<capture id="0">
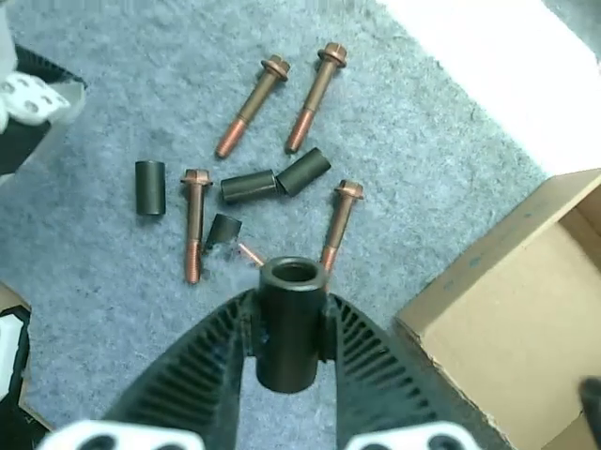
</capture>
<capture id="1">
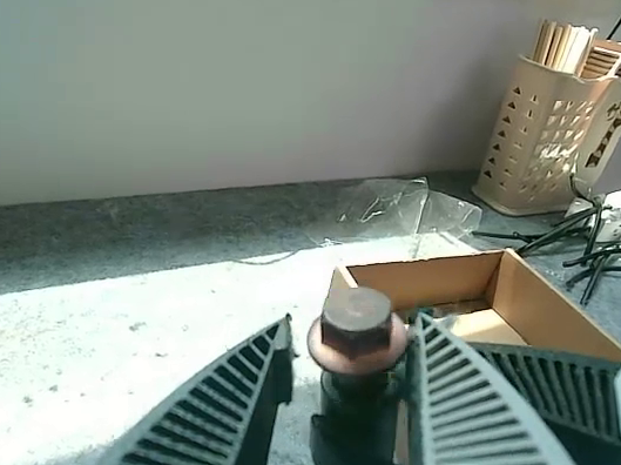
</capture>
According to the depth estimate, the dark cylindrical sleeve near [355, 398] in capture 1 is 12.1 centimeters from the camera.
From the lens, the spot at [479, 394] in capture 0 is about 29.6 centimeters away.
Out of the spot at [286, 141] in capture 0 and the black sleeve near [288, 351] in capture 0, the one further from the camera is the spot at [286, 141] in capture 0.
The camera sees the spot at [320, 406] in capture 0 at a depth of 28.7 centimeters.
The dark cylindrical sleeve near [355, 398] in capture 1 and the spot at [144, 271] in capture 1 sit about 30.1 centimeters from each other.
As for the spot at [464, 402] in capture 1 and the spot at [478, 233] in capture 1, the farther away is the spot at [478, 233] in capture 1.
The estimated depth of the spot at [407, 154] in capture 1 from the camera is 62.3 centimeters.
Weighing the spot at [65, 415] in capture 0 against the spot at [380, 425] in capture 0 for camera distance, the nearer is the spot at [380, 425] in capture 0.
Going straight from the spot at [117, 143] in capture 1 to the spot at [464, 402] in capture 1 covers 42.2 centimeters.
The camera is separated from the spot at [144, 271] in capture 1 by 39.1 centimeters.
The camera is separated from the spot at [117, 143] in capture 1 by 45.8 centimeters.
